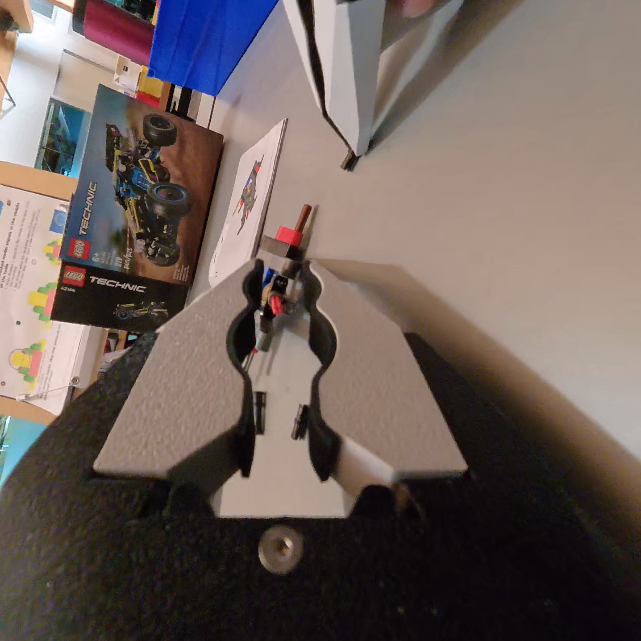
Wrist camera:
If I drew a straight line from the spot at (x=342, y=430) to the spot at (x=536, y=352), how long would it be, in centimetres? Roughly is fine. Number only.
5
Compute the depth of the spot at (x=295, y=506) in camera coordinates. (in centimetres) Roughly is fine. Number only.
16
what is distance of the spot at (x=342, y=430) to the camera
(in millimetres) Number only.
73
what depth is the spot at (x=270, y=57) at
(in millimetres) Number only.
325
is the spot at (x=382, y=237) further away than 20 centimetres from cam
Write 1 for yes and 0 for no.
0
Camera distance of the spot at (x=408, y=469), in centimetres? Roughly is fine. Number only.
7
